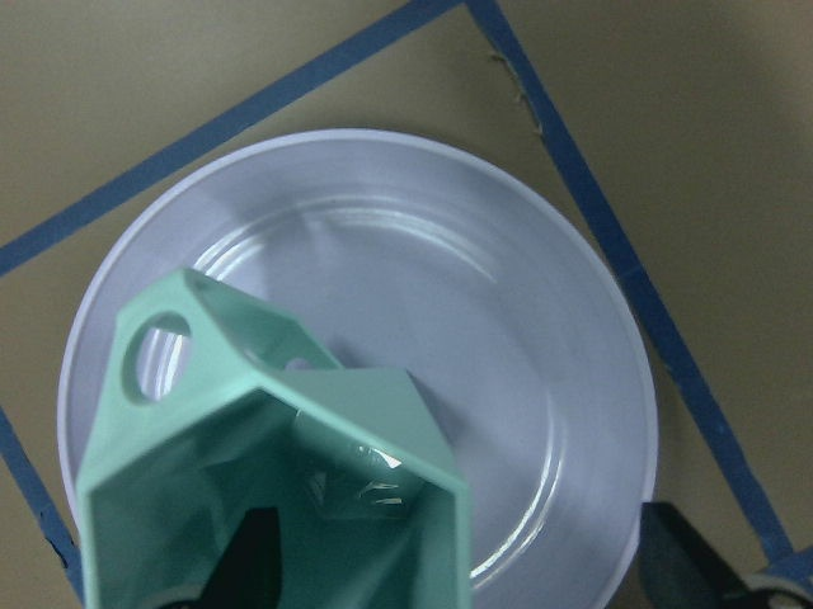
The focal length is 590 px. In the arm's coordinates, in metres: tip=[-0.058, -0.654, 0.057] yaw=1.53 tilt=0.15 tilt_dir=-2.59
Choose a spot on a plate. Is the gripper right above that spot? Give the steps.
Plate: at (508, 281)
Where the gripper would land: (455, 517)
Offset right in the image ≈ 0.018 m
Offset up in the image ≈ 0.067 m
Image right, in the arm's axes = (cos(yaw), sin(yaw)) = (cos(1.53), sin(1.53)) = (0.041, 0.999)
Image up, in the arm's axes = (-sin(yaw), cos(yaw)) = (-0.999, 0.041)
Move = offset right * image right + offset up * image up = 0.018 * (0.041, 0.999) + 0.067 * (-0.999, 0.041) = (-0.066, 0.021) m
Target = tip + move = (-0.058, -0.654) + (-0.066, 0.021) = (-0.124, -0.633) m
Distance to move = sqrt((-0.066)^2 + 0.021^2) = 0.069 m
Lined up (within 0.02 m)? 0.069 >= 0.02, so no
